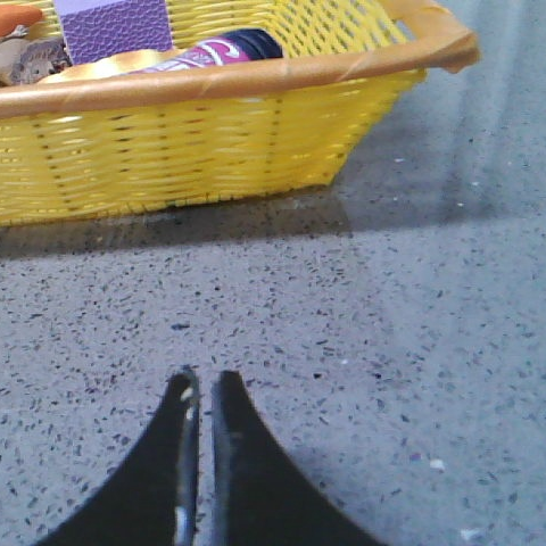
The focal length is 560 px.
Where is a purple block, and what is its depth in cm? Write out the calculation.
Pixel: (100, 29)
Edges: (62, 32), (167, 16)
Apparent size = √((167 − 62)² + (32 − 16)²) = 106 px
Real size ≈ 6.0 cm
Distance = focal length × real size ÷ apparent size = 560 × 6.0 ÷ 106 = 31.7 cm
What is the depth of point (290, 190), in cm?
25.8
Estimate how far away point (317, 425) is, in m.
0.160
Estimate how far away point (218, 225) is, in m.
0.243
